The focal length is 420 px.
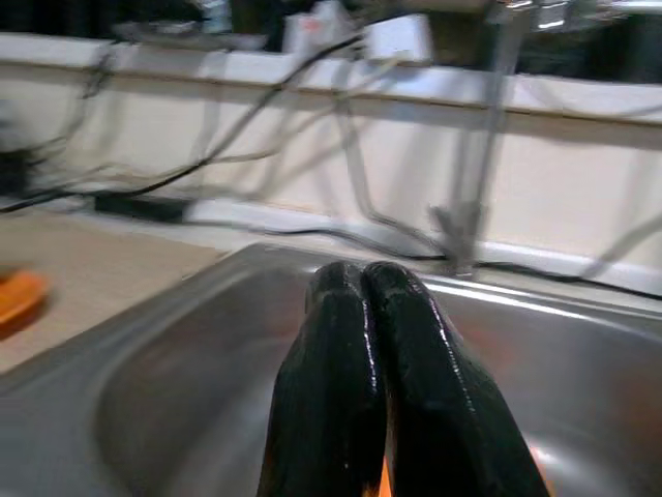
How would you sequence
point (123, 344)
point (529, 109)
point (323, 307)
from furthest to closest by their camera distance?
point (529, 109), point (123, 344), point (323, 307)

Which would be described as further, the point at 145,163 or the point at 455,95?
the point at 145,163

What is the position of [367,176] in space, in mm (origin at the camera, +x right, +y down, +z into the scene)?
(53, -92, 572)

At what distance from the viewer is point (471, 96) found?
49.1 cm

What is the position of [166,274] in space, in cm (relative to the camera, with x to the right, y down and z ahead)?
(-16.2, 3.2, 41.0)

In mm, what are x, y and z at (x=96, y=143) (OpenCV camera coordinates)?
(-375, -160, 663)

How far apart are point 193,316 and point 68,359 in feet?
0.405

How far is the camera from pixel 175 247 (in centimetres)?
49.6

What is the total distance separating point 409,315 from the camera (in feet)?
0.234

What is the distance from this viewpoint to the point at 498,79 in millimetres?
441

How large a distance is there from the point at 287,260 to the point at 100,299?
0.212 meters

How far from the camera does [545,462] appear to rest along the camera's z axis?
0.445m

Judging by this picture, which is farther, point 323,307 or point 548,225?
point 548,225

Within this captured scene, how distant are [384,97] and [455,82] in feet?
0.289

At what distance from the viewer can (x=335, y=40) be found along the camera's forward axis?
21.11 inches

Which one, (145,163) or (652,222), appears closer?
(652,222)

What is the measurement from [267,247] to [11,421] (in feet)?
1.152

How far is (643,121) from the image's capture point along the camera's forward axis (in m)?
0.457

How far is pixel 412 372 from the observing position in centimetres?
6.3

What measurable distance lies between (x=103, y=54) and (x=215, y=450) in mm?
564

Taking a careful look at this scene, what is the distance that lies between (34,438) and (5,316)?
0.395ft

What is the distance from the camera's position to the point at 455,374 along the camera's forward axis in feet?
0.204

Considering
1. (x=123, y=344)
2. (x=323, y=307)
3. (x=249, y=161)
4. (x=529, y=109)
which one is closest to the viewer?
(x=323, y=307)
